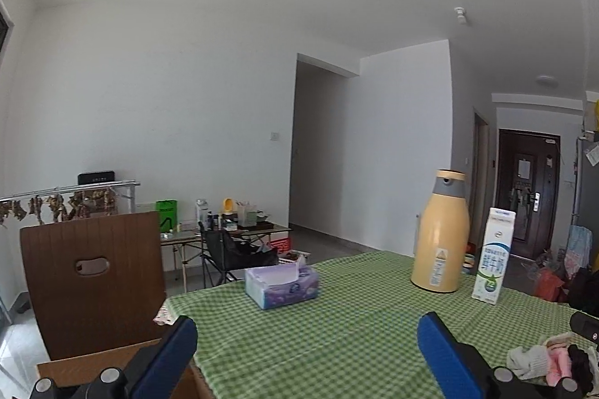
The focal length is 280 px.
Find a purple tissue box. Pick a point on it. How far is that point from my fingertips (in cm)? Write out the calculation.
Where the fingertips would meet: pixel (306, 312), depth: about 13.1 cm
Purple tissue box: pixel (282, 286), depth: about 55.0 cm
Ahead = object depth - fingertip depth = 55.0 - 13.1 = 41.9 cm
Right of the fingertips: about -4.8 cm
Down from the fingertips: about 6.0 cm
Straight-line distance = sqrt(ahead^2 + right^2 + down^2) = sqrt(41.9^2 + (-4.8)^2 + 6.0^2) = 42.6 cm
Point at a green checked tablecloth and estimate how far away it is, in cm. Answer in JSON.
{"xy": [332, 387], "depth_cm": 33.8}
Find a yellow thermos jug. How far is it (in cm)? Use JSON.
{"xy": [440, 234], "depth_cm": 63.6}
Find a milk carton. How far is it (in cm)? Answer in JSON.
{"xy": [494, 255], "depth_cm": 56.5}
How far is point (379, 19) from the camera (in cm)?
213.8
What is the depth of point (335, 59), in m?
3.050
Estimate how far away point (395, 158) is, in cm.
311.5
